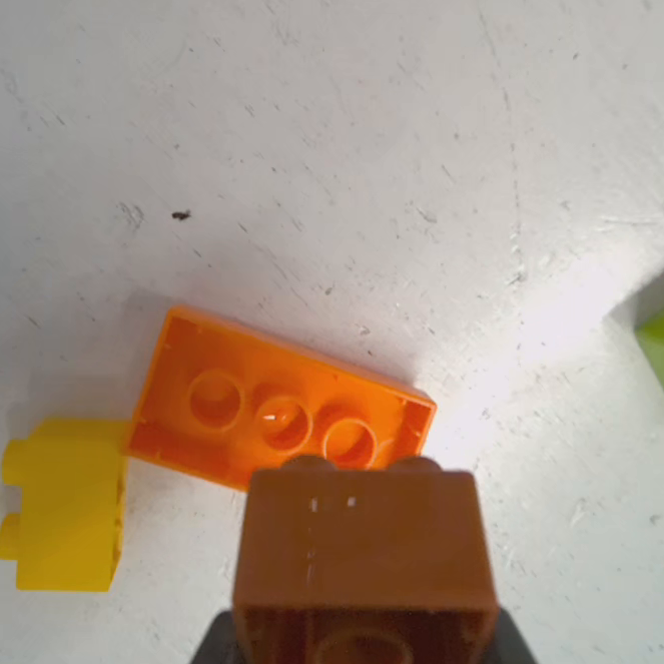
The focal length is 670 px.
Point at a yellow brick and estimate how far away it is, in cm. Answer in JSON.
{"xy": [62, 502], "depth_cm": 14.6}
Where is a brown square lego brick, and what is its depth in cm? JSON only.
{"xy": [362, 566], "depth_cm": 8.4}
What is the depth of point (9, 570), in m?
0.160
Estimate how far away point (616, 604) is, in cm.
18.3
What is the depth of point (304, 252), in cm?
16.3
